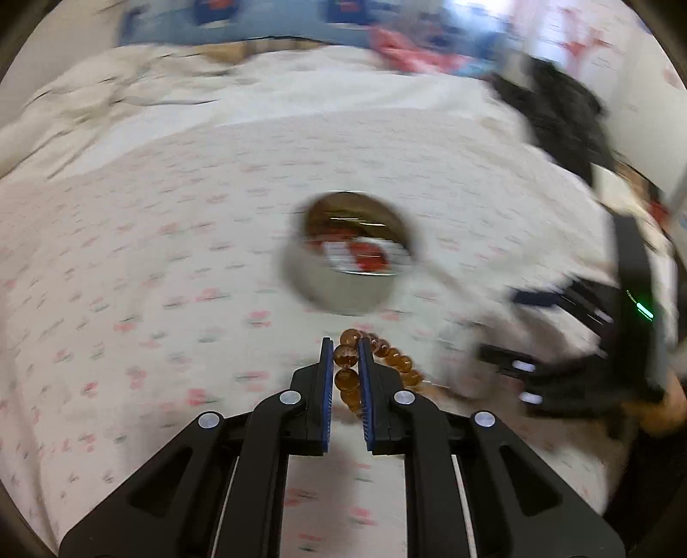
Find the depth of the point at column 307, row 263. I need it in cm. About 19.2cm from the camera.
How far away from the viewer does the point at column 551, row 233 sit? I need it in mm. 296mm or so.
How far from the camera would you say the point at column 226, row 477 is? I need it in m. 0.055m, roughly.
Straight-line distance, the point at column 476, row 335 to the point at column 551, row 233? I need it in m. Estimated: 0.244m.
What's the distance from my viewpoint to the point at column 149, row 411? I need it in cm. Depth: 12.7cm.
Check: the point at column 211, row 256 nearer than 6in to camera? no
